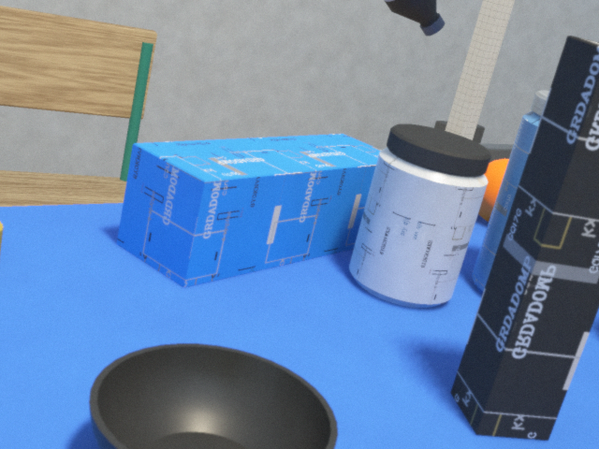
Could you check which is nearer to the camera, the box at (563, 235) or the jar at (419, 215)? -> The box is nearer.
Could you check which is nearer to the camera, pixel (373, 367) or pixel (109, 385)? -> Pixel (109, 385) is nearer.
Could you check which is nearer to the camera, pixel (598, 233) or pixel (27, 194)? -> Pixel (598, 233) is nearer.
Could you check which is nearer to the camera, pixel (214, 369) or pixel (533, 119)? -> Pixel (214, 369) is nearer.
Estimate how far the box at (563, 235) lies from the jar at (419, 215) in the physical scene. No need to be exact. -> 15 cm
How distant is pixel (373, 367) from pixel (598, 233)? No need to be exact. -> It comes to 15 cm.
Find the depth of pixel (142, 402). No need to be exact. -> The camera is 36 cm from pixel (142, 402).
